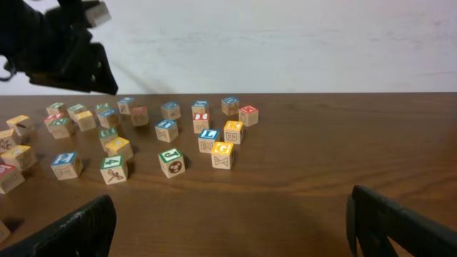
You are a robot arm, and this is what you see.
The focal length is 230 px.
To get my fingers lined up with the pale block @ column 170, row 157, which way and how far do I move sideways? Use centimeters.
8.5 centimeters to the left
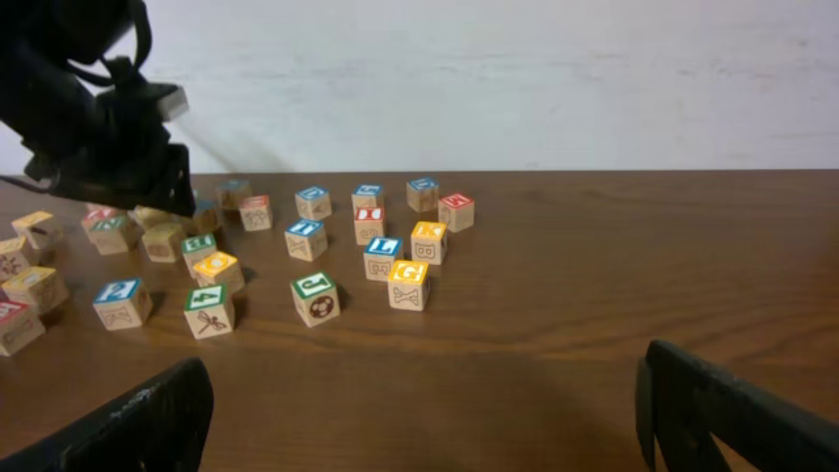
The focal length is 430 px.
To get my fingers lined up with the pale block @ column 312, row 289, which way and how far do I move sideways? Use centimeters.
8.5 centimeters to the left
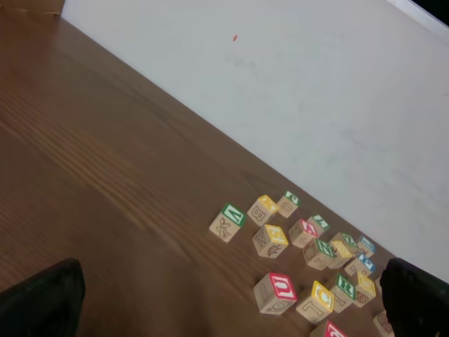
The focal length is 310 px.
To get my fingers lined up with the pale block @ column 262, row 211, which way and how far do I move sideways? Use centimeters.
4.6 centimeters to the right
